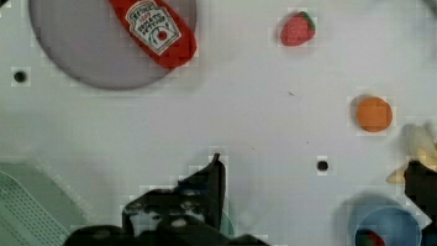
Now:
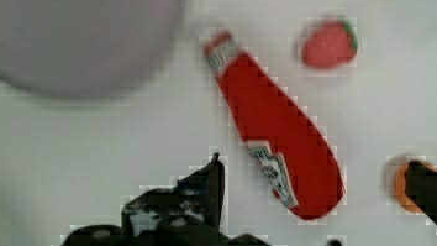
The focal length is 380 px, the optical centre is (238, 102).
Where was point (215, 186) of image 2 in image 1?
on the gripper
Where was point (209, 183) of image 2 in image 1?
on the gripper
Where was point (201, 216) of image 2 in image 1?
on the gripper
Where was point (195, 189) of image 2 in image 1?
on the gripper
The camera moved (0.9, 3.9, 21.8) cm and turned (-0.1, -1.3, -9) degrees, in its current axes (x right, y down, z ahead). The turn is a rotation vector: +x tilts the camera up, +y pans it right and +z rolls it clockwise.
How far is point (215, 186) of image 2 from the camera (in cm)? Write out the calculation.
Same point in image 1: it moves with the camera, so can't triangulate
Estimated depth ≈ 13.1 cm
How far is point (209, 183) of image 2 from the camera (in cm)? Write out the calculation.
Same point in image 1: it moves with the camera, so can't triangulate
Estimated depth ≈ 12.9 cm
